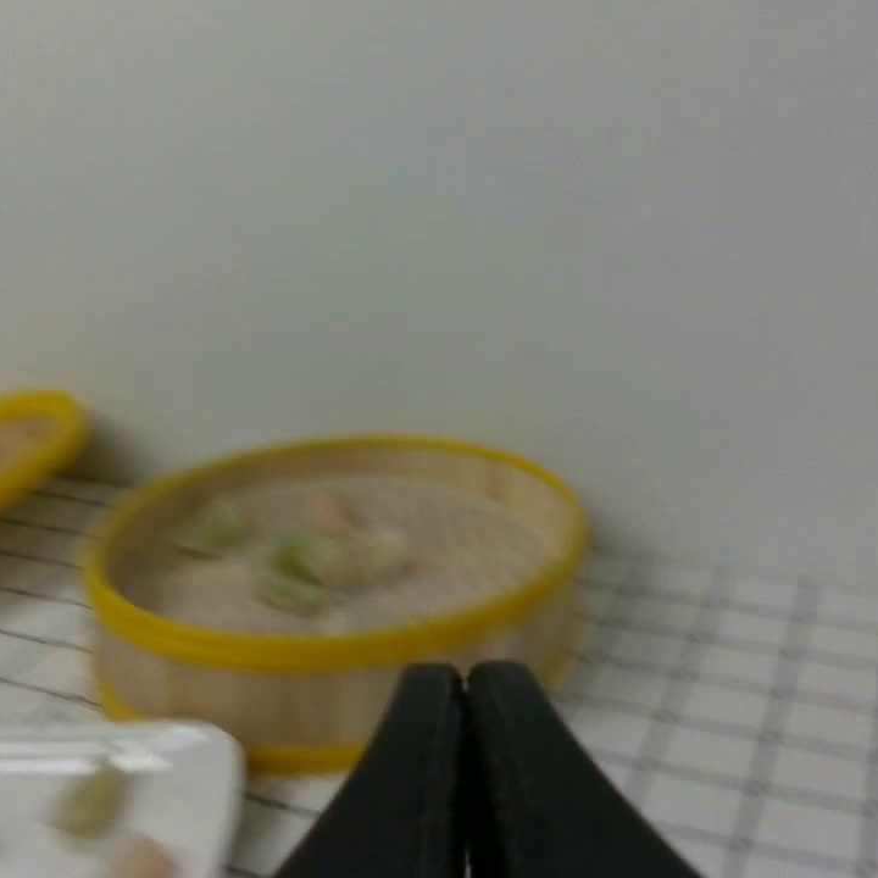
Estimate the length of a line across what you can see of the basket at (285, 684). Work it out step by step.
Physical span: about 21.8 cm
Edges: (98, 628), (575, 578)
Span in pixels = sqrt((575 - 98)^2 + (628 - 578)^2) = 480 px
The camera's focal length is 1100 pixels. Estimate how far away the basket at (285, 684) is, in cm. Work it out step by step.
Distance from the camera = focal length * physical span / span in pixels = 1100 * 21.8 / 480 = 50.0 cm
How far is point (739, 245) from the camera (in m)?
0.556
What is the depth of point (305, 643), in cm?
45.5
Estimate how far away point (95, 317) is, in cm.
70.4
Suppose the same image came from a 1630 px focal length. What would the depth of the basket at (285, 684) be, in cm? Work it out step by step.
Distance from the camera = focal length * physical span / span in pixels = 1630 * 21.8 / 480 = 74.0 cm
